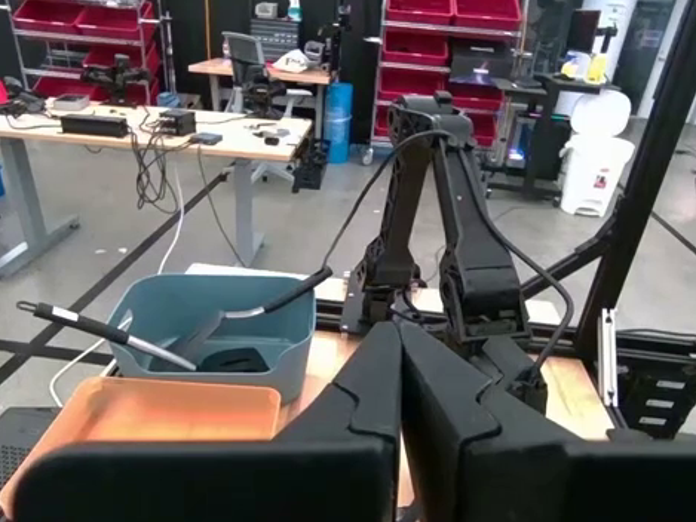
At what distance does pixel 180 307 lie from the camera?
75.6 centimetres

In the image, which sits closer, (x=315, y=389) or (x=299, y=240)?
(x=315, y=389)

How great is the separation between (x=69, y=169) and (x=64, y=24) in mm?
1539

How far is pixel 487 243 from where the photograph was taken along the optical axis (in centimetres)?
50.1

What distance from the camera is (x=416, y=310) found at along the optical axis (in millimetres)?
860

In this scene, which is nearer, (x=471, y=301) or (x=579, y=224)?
(x=471, y=301)

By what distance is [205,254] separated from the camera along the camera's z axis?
285.5 centimetres

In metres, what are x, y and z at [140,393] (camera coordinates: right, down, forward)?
(-0.272, 0.174, 0.628)

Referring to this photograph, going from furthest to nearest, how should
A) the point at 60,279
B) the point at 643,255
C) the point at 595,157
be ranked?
the point at 595,157, the point at 643,255, the point at 60,279

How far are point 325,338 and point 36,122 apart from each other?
2.063m

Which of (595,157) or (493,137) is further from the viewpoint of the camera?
(493,137)

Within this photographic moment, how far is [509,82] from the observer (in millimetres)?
3848

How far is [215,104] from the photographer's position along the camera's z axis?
4601 millimetres

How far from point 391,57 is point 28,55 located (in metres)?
3.499

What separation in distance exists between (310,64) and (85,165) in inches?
82.06

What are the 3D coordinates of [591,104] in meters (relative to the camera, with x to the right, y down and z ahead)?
(1.788, -1.148, 3.490)

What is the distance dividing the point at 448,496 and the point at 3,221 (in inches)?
145.18

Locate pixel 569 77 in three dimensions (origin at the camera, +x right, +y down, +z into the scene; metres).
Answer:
(1.653, -1.368, 3.557)

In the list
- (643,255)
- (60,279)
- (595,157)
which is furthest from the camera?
(595,157)

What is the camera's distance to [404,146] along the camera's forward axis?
59.3 cm

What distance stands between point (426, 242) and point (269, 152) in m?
1.535

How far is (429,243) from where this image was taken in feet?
10.656

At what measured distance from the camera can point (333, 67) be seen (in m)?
4.136
